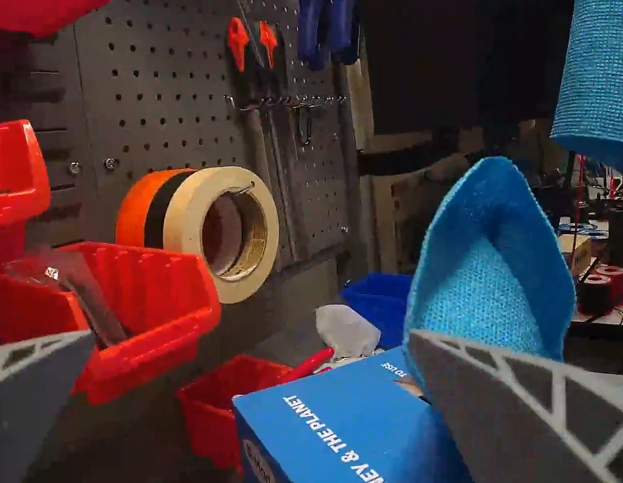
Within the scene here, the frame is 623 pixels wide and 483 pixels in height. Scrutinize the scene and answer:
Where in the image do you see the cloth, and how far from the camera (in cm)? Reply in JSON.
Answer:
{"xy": [488, 257], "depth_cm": 19.1}

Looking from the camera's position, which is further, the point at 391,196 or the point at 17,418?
the point at 391,196

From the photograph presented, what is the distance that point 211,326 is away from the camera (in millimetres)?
326

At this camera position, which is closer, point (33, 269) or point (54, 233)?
point (33, 269)

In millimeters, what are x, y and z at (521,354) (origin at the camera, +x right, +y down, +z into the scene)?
(40, 21, 93)

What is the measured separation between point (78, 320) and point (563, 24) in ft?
1.840

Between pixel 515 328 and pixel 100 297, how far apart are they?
24.3 cm

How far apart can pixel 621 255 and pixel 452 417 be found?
3.655 ft

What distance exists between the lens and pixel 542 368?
0.086m

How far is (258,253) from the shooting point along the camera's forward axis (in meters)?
0.436

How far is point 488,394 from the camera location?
8.7 centimetres

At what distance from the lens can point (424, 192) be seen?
1260 millimetres

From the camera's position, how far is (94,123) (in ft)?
1.366

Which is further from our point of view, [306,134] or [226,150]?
[306,134]

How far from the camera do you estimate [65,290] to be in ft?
0.866

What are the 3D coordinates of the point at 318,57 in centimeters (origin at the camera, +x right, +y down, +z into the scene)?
(1.5, -24.5, 63.4)

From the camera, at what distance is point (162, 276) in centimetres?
34.0

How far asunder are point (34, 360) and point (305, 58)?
0.598 m
